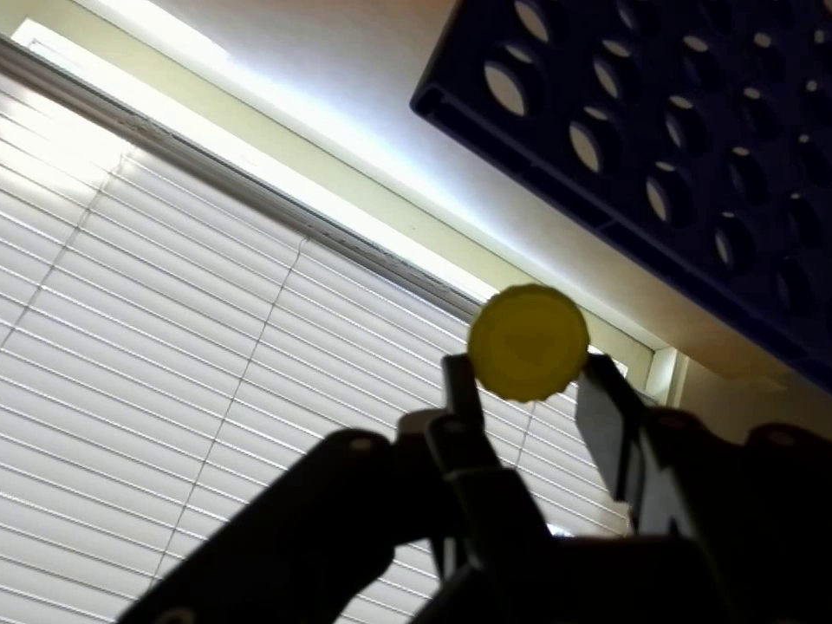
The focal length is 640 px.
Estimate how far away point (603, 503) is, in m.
0.77
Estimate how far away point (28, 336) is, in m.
0.55
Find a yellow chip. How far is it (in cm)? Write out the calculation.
Pixel: (529, 334)
Edge pixels: (471, 362), (584, 323)
Apparent span = sqrt((584 - 471)**2 + (362 - 323)**2) = 120 px
Real span ~ 3.0 cm
Distance from the camera = focal length * real span / apparent span = 640 * 3.0 / 120 = 16.0 cm
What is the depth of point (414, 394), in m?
0.69
